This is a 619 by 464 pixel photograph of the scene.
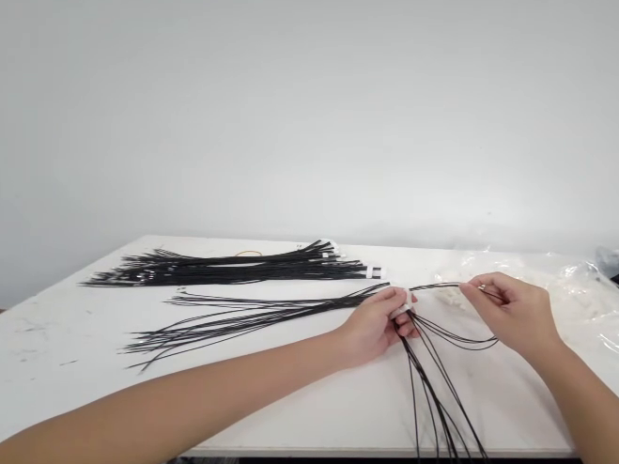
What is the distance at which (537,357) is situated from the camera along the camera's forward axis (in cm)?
22.3

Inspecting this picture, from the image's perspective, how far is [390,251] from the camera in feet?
1.742

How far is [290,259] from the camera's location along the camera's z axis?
534 mm

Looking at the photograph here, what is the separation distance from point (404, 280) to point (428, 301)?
55 millimetres

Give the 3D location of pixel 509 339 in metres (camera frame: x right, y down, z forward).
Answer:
(0.189, 0.139, 0.244)

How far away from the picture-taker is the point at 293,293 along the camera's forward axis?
448mm

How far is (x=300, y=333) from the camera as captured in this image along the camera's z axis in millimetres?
375

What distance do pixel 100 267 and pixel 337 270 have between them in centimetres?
36.9

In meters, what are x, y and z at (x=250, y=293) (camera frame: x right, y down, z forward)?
(-0.078, 0.116, 0.464)

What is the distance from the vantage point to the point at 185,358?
0.366 meters

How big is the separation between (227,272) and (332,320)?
0.689 feet

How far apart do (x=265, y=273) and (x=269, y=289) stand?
0.048 meters

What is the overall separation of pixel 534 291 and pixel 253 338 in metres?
0.321

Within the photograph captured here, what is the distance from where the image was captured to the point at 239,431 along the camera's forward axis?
0.274m

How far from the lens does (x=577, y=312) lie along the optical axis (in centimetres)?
32.4

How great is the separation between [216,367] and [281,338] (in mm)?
94

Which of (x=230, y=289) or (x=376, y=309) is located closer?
(x=376, y=309)

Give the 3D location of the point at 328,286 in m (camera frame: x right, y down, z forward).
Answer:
(0.031, 0.109, 0.451)

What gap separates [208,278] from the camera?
509 mm
